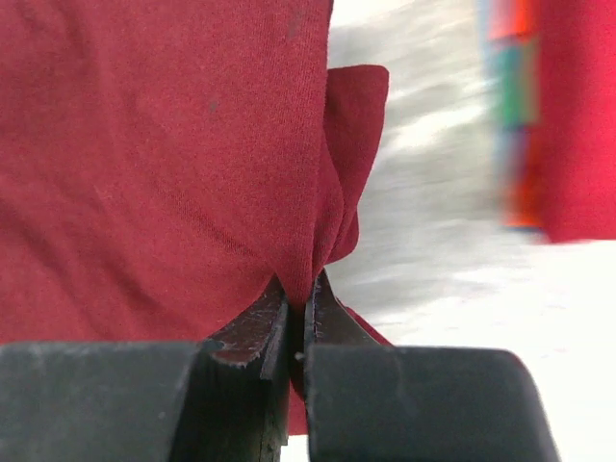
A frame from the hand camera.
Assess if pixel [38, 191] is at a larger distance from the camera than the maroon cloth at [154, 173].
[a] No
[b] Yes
[b]
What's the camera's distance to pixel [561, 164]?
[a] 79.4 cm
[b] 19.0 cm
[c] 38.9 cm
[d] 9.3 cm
[b]
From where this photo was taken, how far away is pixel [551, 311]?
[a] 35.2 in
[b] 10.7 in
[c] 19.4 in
[b]
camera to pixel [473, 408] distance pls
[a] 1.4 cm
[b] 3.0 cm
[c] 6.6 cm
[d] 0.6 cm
[b]
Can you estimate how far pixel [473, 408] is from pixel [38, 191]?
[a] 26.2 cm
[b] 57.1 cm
[a]
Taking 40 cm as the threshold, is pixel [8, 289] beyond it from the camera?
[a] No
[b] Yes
[a]
